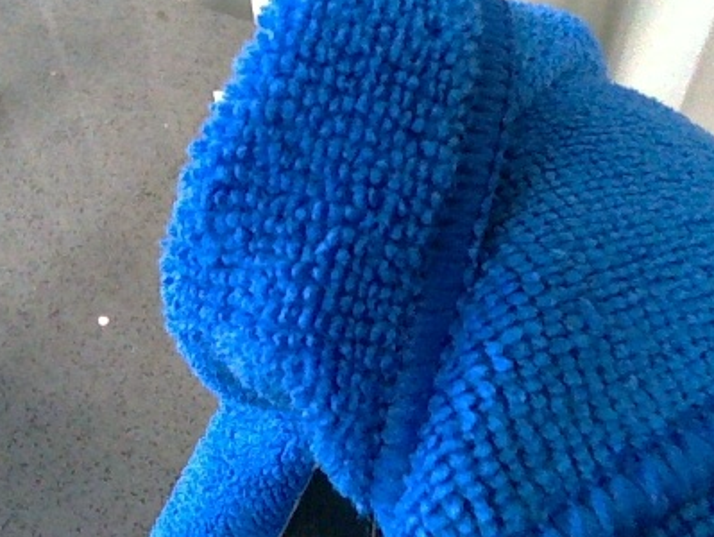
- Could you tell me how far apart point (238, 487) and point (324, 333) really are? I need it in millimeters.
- 49 millimeters
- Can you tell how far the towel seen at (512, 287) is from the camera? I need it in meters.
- 0.063 meters
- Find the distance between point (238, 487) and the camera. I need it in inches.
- 4.0 inches
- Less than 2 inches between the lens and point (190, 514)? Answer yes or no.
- no
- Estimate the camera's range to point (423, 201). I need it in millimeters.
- 63 millimeters
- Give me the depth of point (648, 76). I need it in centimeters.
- 48.5 centimeters
